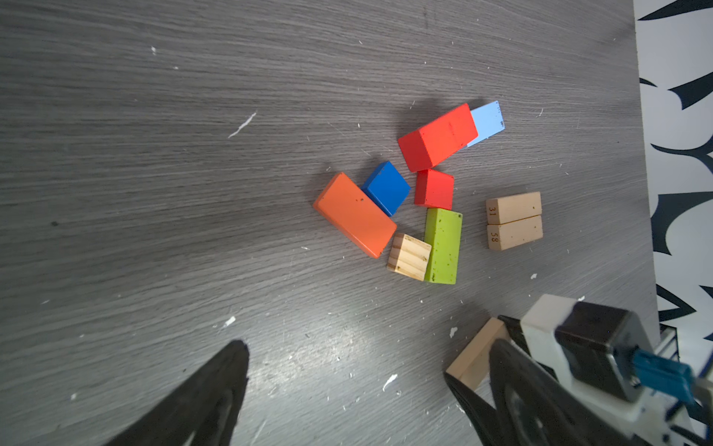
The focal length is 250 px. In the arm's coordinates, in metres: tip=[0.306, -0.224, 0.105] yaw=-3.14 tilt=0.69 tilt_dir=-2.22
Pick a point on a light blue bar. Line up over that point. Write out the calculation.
Light blue bar: at (487, 120)
Going straight down, the gripper lands at: (303, 298)
Error right in the picture: about 0.170 m
Error up in the picture: about 0.146 m
Picture right, in the arm's axes = (cos(yaw), sin(yaw)) = (cos(-3.14), sin(-3.14)) = (-1.000, -0.002)
Picture up, in the arm's axes = (-sin(yaw), cos(yaw)) = (0.002, -1.000)
Move = error right * picture right + error up * picture up = 0.170 * (-1.000, -0.002) + 0.146 * (0.002, -1.000) = (-0.170, -0.146) m
Goal = tip + move = (0.306, -0.224) + (-0.170, -0.146) = (0.136, -0.370) m
Length of the move = sqrt((-0.170)^2 + (-0.146)^2) = 0.224 m
Lined up before moving (within 0.02 m)? 0.224 >= 0.02, so no
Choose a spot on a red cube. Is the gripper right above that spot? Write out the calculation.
Red cube: at (433, 189)
Going straight down, the gripper lands at: (303, 298)
Error right in the picture: about 0.105 m
Error up in the picture: about 0.078 m
Picture right, in the arm's axes = (cos(yaw), sin(yaw)) = (cos(-3.14), sin(-3.14)) = (-1.000, -0.002)
Picture up, in the arm's axes = (-sin(yaw), cos(yaw)) = (0.002, -1.000)
Move = error right * picture right + error up * picture up = 0.105 * (-1.000, -0.002) + 0.078 * (0.002, -1.000) = (-0.105, -0.078) m
Goal = tip + move = (0.306, -0.224) + (-0.105, -0.078) = (0.201, -0.302) m
Length of the move = sqrt((-0.105)^2 + (-0.078)^2) = 0.131 m
Lined up (within 0.02 m)? 0.131 >= 0.02, so no
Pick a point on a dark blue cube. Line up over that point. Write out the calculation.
Dark blue cube: at (387, 187)
Going straight down, the gripper lands at: (303, 298)
Error right in the picture: about 0.058 m
Error up in the picture: about 0.076 m
Picture right, in the arm's axes = (cos(yaw), sin(yaw)) = (cos(-3.14), sin(-3.14)) = (-1.000, -0.002)
Picture up, in the arm's axes = (-sin(yaw), cos(yaw)) = (0.002, -1.000)
Move = error right * picture right + error up * picture up = 0.058 * (-1.000, -0.002) + 0.076 * (0.002, -1.000) = (-0.058, -0.076) m
Goal = tip + move = (0.306, -0.224) + (-0.058, -0.076) = (0.248, -0.300) m
Length of the move = sqrt((-0.058)^2 + (-0.076)^2) = 0.096 m
Lined up before moving (within 0.02 m)? 0.096 >= 0.02, so no
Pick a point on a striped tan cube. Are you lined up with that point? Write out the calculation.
Striped tan cube: at (409, 256)
Going straight down, the gripper lands at: (303, 298)
Error right in the picture: about 0.081 m
Error up in the picture: about 0.026 m
Picture right, in the arm's axes = (cos(yaw), sin(yaw)) = (cos(-3.14), sin(-3.14)) = (-1.000, -0.002)
Picture up, in the arm's axes = (-sin(yaw), cos(yaw)) = (0.002, -1.000)
Move = error right * picture right + error up * picture up = 0.081 * (-1.000, -0.002) + 0.026 * (0.002, -1.000) = (-0.081, -0.026) m
Goal = tip + move = (0.306, -0.224) + (-0.081, -0.026) = (0.225, -0.250) m
Length of the move = sqrt((-0.081)^2 + (-0.026)^2) = 0.085 m
Lined up (within 0.02 m)? 0.085 >= 0.02, so no
